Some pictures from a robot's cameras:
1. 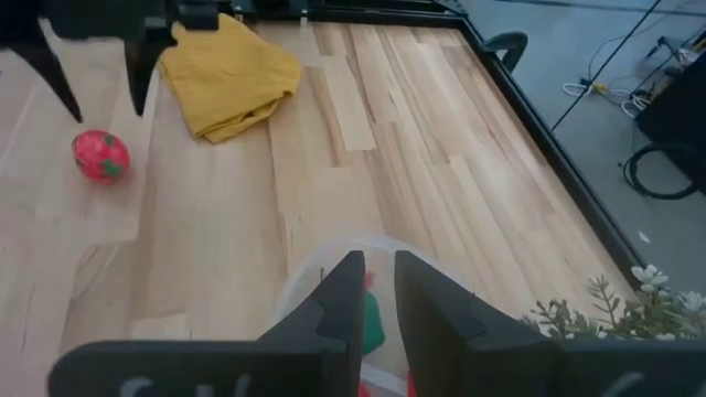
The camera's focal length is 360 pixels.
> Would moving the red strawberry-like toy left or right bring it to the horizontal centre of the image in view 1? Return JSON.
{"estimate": "right"}
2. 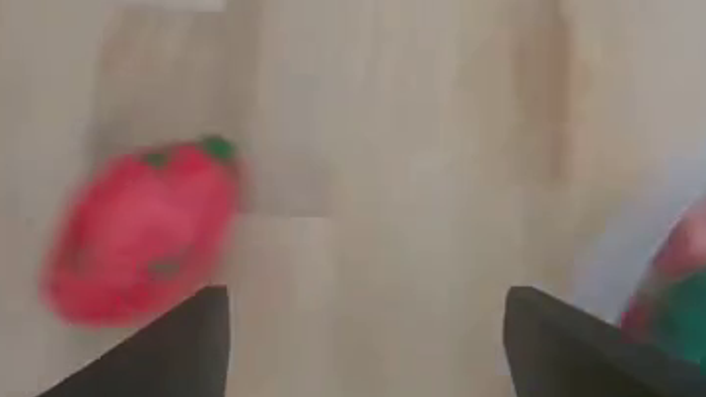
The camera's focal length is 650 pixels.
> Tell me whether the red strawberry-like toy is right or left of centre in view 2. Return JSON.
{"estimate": "left"}
